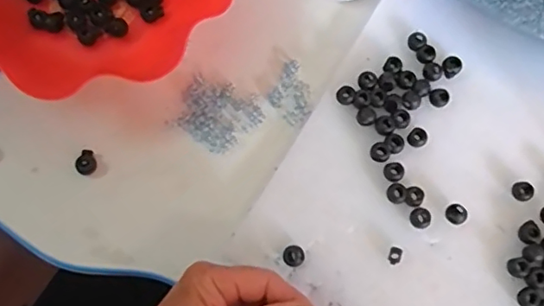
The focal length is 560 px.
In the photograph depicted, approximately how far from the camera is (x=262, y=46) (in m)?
0.486

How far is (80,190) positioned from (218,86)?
136 mm

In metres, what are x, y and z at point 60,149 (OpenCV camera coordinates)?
(-0.166, -0.003, 0.436)

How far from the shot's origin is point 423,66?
18.20 inches

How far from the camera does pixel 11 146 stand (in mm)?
436

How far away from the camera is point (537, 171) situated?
1.446 feet

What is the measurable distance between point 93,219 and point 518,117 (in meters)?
0.347

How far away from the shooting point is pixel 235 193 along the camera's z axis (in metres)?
0.431

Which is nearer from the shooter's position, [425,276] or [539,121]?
[425,276]

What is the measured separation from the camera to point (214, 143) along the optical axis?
0.445 m

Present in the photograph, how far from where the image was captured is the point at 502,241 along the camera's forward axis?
0.421m

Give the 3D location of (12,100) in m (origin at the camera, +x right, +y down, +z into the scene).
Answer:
(-0.207, -0.042, 0.445)

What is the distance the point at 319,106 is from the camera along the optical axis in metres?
0.456

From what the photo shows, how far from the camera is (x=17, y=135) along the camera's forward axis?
17.19 inches

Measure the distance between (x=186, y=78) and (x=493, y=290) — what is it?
0.289 metres

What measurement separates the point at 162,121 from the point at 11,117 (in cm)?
11.9

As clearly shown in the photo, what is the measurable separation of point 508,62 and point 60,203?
0.382 m

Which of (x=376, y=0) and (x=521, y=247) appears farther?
(x=376, y=0)

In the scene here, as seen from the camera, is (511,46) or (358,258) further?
(511,46)

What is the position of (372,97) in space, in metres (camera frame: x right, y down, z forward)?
(0.081, -0.045, 0.449)

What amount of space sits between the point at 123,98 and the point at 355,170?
193mm
